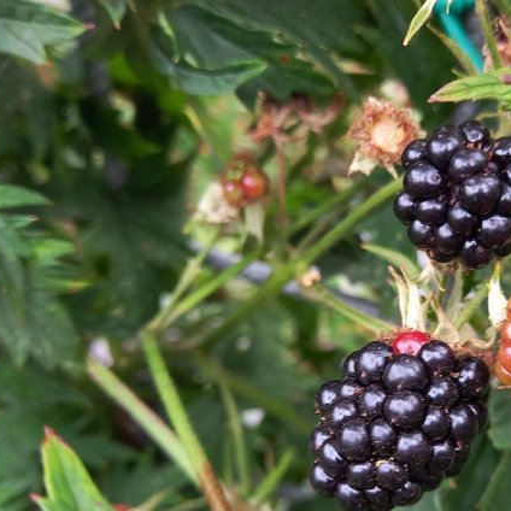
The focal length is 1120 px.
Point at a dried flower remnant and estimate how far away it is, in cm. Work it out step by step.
Pixel: (381, 135)
Endpoints: (352, 174), (398, 109)
Span in the image = √((398 - 352)² + (174 - 109)²) = 80 px
True span ≈ 1.2 cm
Distance = focal length × true span / span in the image = 1120 × 1.2 / 80 = 16.8 cm
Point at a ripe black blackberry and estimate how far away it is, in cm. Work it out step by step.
Pixel: (395, 422)
Endpoints: (326, 494), (463, 354)
Span in the image = √((463 - 326)² + (494 - 354)²) = 196 px
True span ≈ 2.6 cm
Distance = focal length × true span / span in the image = 1120 × 2.6 / 196 = 14.9 cm
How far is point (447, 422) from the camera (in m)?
0.146
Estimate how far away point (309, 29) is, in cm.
19.6
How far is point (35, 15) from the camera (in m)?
0.179
